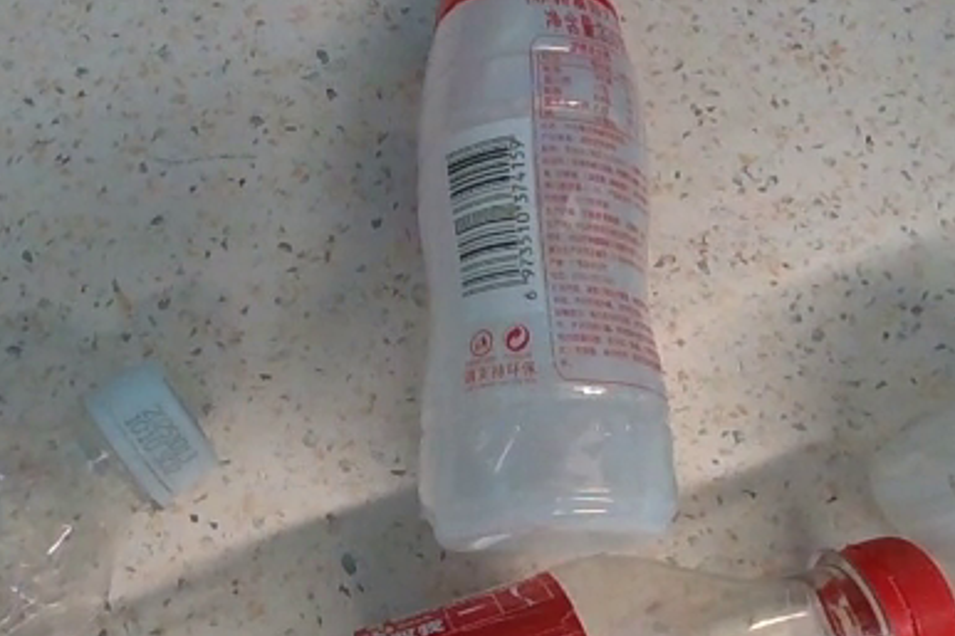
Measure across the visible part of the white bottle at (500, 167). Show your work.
True span ≈ 5.1 cm
Edge pixels: (419, 168), (641, 166)
Apparent span = sqrt((641 - 419)^2 + (168 - 166)^2) = 222 px
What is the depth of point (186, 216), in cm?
26.3
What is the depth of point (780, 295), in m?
0.262
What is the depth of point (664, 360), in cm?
25.8
